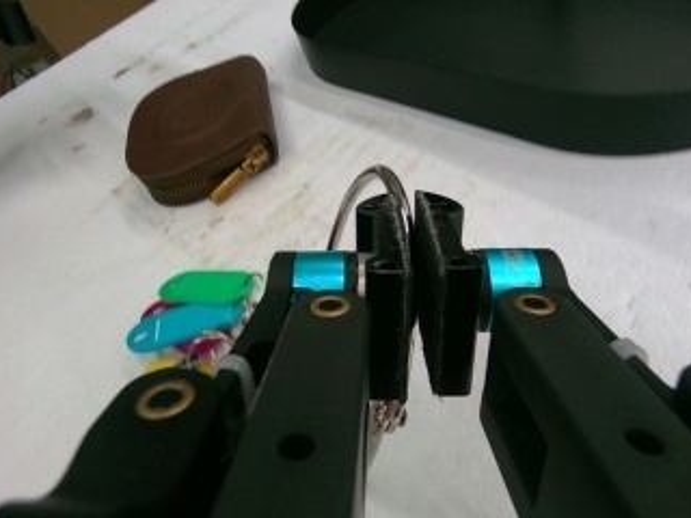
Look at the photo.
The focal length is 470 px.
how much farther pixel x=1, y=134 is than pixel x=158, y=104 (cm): 14
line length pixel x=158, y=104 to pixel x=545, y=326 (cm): 29
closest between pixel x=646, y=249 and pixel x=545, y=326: pixel x=545, y=326
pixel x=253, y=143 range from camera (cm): 25
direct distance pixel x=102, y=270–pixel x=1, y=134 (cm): 28
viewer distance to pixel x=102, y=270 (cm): 25
